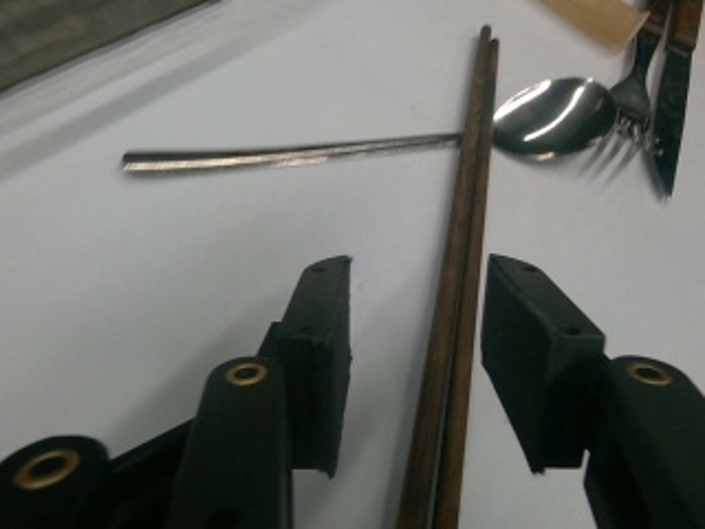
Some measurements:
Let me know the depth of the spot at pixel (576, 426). 7.3 centimeters
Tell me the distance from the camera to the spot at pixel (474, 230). 16.8 centimeters
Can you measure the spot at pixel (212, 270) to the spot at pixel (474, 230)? 8.9 centimeters
